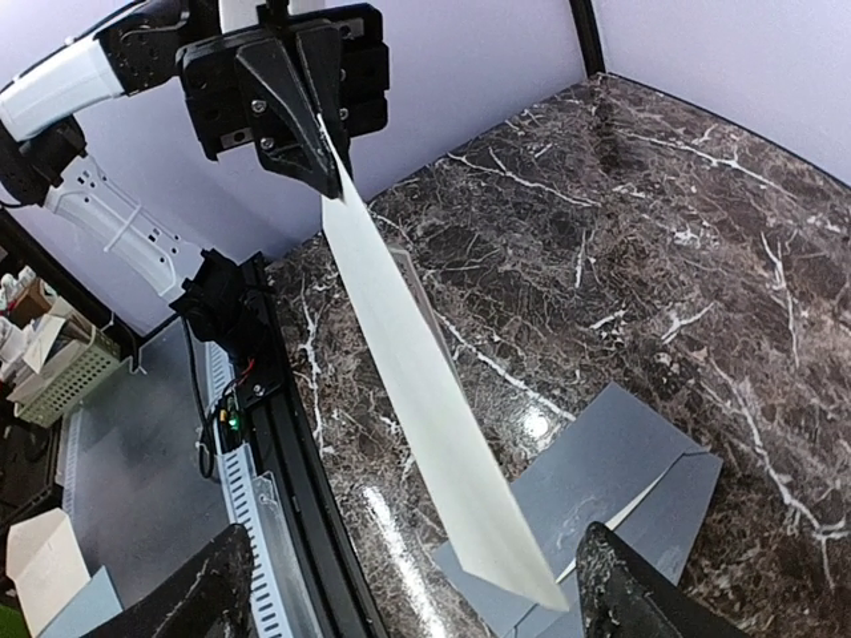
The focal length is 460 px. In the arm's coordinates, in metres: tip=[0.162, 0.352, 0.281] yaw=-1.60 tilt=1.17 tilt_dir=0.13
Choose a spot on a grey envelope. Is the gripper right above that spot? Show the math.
Grey envelope: at (618, 445)
Spot straight below the gripper: (539, 605)
Offset right in the image ≈ 0.080 m
Offset up in the image ≈ 0.118 m
Image right, in the arm's axes = (cos(yaw), sin(yaw)) = (cos(-1.60), sin(-1.60)) = (-0.029, -1.000)
Image up, in the arm's axes = (-sin(yaw), cos(yaw)) = (1.000, -0.029)
Move = offset right × image right + offset up × image up = 0.080 × (-0.029, -1.000) + 0.118 × (1.000, -0.029) = (0.116, -0.083) m
New position = tip + move = (0.162, 0.352) + (0.116, -0.083) = (0.278, 0.269) m
Distance to move = √(0.116² + (-0.083)²) = 0.143 m
Lined up (within 0.02 m)? 0.143 ≥ 0.02, so no
